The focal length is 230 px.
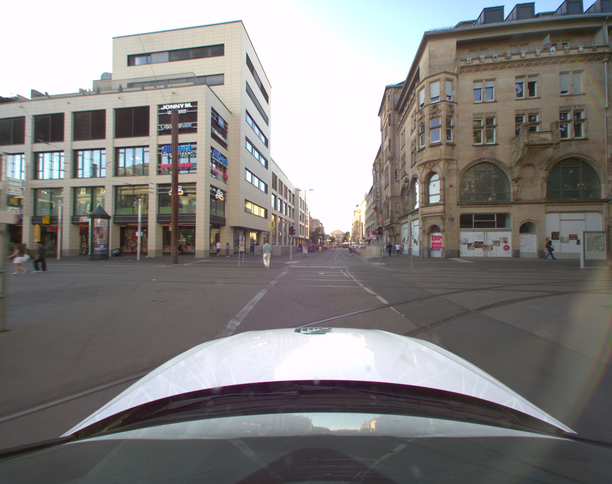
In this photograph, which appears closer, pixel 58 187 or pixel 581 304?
pixel 581 304

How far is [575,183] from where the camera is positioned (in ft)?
78.8

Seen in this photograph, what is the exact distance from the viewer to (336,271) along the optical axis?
13829 millimetres

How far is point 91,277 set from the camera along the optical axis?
436 inches

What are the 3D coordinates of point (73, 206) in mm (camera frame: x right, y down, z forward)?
(-27954, -3923, 27012)

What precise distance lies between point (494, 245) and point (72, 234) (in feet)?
149

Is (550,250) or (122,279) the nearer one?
(122,279)

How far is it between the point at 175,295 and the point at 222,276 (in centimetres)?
469

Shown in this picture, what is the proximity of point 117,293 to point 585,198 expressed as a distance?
3321 centimetres

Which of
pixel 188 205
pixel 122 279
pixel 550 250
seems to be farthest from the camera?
pixel 188 205

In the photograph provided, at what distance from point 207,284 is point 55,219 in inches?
1268

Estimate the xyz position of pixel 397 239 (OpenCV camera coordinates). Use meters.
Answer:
(12.43, -0.22, 32.73)

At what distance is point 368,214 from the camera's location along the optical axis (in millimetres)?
70441

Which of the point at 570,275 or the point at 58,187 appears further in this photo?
the point at 58,187

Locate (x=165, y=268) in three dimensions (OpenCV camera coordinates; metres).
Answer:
(-9.72, 1.83, 15.40)

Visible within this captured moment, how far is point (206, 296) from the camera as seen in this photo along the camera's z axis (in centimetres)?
690

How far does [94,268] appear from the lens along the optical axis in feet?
49.2

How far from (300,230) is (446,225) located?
5837 cm

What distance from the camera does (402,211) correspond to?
106 feet

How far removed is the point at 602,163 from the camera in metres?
19.7

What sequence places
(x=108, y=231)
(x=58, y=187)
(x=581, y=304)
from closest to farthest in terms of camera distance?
(x=581, y=304)
(x=108, y=231)
(x=58, y=187)

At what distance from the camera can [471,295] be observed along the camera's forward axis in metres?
7.33

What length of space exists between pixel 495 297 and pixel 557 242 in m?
21.0
